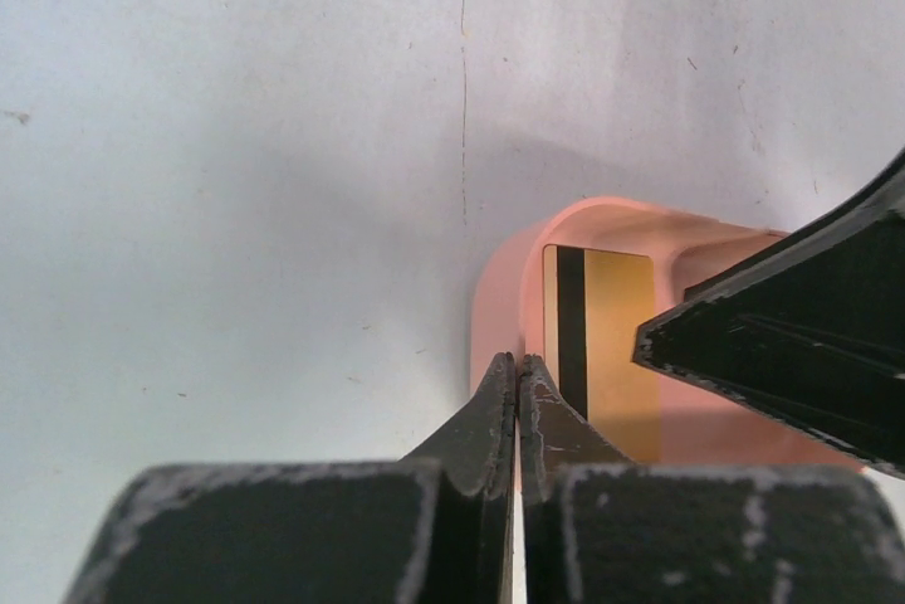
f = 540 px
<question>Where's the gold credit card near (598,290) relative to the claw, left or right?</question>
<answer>Pretty sure it's right.</answer>
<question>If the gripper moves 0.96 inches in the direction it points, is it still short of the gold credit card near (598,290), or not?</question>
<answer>yes</answer>
